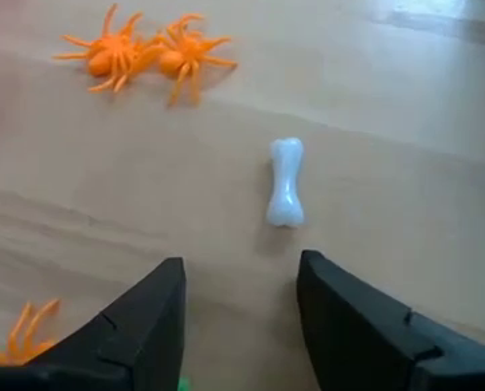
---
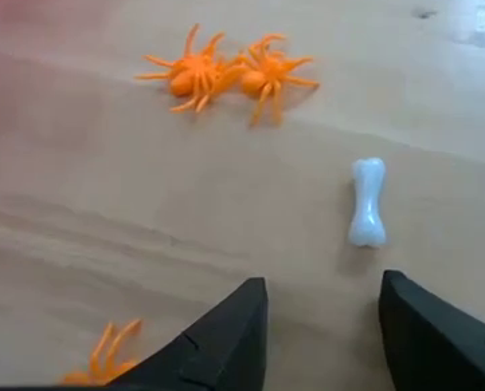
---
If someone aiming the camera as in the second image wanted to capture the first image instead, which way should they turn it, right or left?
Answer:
right
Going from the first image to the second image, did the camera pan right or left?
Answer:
left
